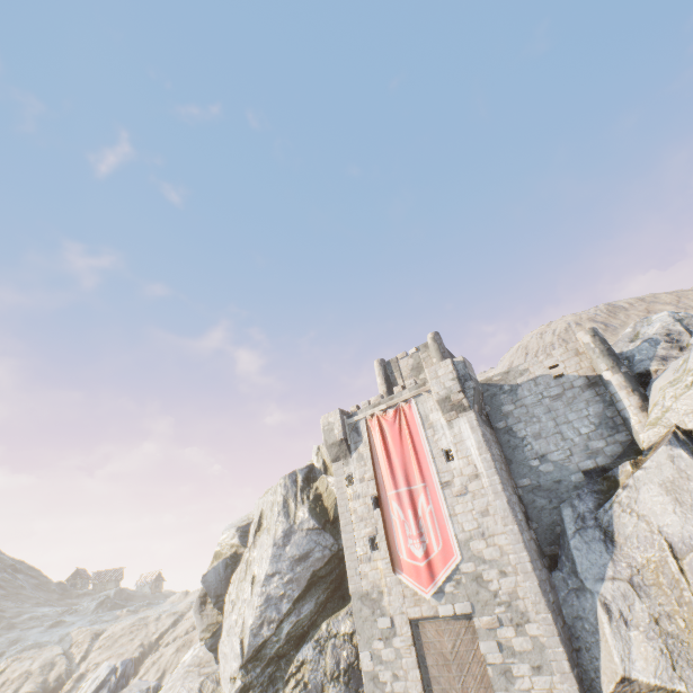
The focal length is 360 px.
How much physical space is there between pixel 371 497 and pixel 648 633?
11537mm

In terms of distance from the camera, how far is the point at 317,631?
19.5m

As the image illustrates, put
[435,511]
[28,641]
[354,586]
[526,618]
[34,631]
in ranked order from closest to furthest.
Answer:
1. [526,618]
2. [435,511]
3. [354,586]
4. [28,641]
5. [34,631]

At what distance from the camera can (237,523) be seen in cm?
3158

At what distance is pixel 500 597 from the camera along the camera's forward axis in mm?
14653

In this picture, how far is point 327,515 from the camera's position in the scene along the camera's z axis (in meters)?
23.0

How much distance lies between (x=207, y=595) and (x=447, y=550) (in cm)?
2343

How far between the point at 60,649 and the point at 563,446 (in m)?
66.8

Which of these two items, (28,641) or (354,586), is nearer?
(354,586)

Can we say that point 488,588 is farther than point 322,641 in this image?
No

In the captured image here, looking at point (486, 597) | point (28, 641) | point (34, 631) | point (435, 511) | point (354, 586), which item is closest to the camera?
point (486, 597)

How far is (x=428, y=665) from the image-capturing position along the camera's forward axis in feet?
50.7

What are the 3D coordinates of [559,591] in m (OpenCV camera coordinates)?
(9.10, 10.50, 15.56)

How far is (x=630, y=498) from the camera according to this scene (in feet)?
47.1

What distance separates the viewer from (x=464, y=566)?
1579 centimetres

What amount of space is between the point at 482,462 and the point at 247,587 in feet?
56.0

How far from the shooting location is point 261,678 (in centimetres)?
1928

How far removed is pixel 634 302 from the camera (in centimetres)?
7835

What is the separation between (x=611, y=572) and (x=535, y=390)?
27.4 ft

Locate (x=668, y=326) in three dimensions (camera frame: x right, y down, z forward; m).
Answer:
(15.88, -0.95, 17.81)

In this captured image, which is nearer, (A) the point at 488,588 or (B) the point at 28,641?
(A) the point at 488,588

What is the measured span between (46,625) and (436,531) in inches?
3096

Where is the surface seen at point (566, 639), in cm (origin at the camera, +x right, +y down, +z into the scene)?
(832, 1114, 1381)
